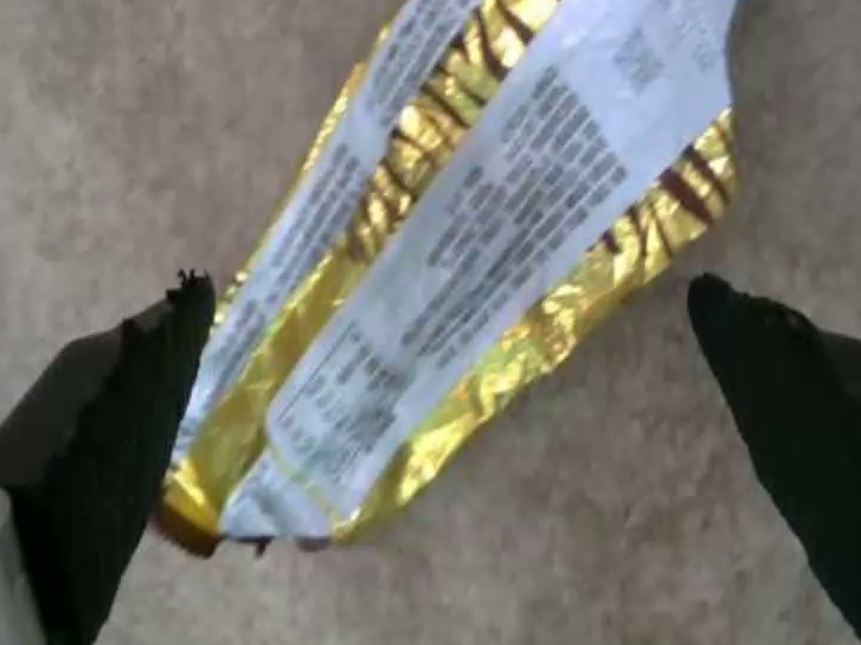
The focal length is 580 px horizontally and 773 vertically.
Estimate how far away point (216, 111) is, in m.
0.17
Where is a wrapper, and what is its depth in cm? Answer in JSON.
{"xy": [312, 431], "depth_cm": 15.7}
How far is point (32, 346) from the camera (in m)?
0.22
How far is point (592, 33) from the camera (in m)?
0.12
